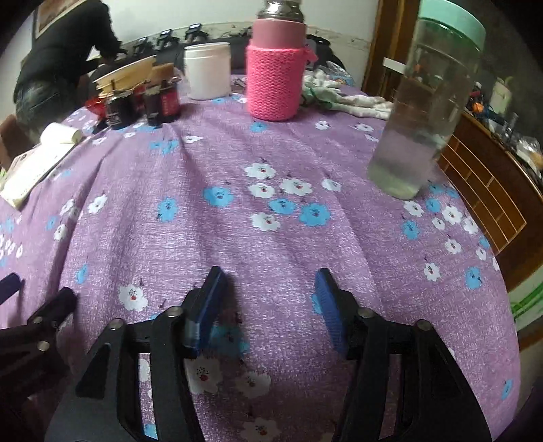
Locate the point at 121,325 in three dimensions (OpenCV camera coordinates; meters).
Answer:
(-0.059, 0.042, 0.061)

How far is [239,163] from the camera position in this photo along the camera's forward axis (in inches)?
7.71

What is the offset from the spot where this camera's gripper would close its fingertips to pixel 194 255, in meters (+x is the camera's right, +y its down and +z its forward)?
(-0.051, -0.014, 0.003)

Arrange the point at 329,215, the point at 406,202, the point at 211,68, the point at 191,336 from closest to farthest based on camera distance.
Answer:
the point at 191,336
the point at 329,215
the point at 406,202
the point at 211,68

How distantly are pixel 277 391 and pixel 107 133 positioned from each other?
0.400 metres

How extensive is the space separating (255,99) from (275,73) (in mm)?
48

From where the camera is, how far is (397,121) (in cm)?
15.1

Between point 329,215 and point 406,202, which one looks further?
point 406,202

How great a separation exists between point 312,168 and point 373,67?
1490 mm

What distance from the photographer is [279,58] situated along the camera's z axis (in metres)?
0.189

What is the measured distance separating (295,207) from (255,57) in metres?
0.195

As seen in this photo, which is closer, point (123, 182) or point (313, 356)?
point (313, 356)

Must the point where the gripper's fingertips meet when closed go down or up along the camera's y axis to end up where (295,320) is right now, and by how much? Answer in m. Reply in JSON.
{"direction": "down", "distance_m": 0.020}

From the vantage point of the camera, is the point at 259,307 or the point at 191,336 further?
the point at 259,307

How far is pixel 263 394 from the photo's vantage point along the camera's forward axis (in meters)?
0.083

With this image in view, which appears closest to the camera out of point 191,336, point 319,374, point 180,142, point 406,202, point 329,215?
point 191,336

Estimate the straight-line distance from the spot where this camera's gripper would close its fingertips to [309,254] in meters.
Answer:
0.033

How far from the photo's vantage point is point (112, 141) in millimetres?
227

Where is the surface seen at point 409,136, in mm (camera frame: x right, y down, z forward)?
(128, -77, 146)

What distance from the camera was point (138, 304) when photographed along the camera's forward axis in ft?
0.350

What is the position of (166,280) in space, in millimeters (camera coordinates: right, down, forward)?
(-66, 38, 120)

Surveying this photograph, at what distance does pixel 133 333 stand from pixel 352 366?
0.115 metres

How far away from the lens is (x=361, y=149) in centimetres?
22.5

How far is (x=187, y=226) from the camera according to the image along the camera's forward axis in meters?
0.147

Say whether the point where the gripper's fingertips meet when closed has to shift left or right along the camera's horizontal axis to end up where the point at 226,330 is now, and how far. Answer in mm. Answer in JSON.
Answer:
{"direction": "left", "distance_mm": 25}

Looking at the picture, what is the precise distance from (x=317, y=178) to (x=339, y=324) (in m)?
0.145

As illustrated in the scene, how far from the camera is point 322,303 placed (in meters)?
0.105
